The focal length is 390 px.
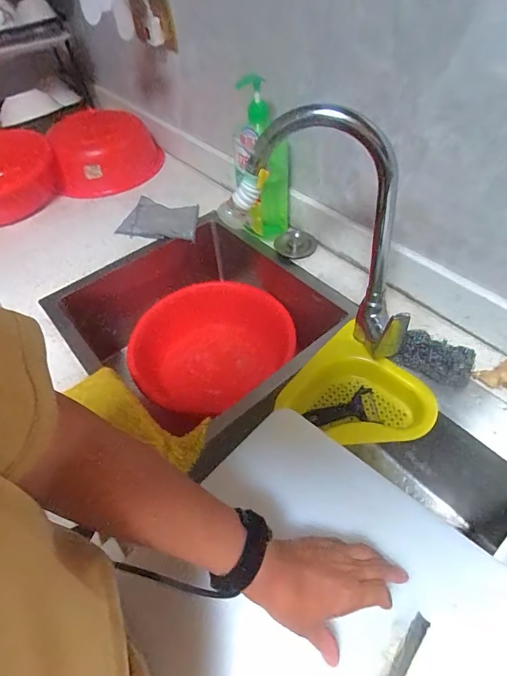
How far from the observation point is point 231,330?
0.906m

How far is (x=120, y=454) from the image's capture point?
0.295 metres

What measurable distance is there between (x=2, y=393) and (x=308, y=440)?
37.8 cm

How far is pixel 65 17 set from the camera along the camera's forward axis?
115.7 cm

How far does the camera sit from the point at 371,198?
65.7 centimetres

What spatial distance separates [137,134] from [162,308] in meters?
0.637

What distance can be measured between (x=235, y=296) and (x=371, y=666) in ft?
2.284

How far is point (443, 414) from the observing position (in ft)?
1.779

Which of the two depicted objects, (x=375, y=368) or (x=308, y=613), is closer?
(x=308, y=613)

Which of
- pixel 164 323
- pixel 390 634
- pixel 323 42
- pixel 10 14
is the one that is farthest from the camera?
pixel 10 14

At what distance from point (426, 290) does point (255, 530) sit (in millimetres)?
491

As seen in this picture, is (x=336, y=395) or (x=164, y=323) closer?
(x=336, y=395)

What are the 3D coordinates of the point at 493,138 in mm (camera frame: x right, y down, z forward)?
(309, -257, 498)

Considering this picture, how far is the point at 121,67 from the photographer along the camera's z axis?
3.654ft

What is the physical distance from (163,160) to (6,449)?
1.098m

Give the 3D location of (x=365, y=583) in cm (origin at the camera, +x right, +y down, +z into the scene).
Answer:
(10.7, 23.6, 37.1)

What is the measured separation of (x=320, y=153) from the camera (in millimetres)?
682

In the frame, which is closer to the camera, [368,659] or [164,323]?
[368,659]

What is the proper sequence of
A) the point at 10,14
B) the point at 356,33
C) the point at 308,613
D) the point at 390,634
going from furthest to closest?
the point at 10,14 > the point at 356,33 > the point at 390,634 > the point at 308,613

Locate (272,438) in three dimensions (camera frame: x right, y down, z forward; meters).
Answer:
(0.025, 0.135, 0.517)

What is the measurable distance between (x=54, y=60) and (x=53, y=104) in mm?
137

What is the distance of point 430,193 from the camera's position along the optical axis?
57.8 centimetres

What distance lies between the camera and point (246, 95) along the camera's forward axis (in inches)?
28.92
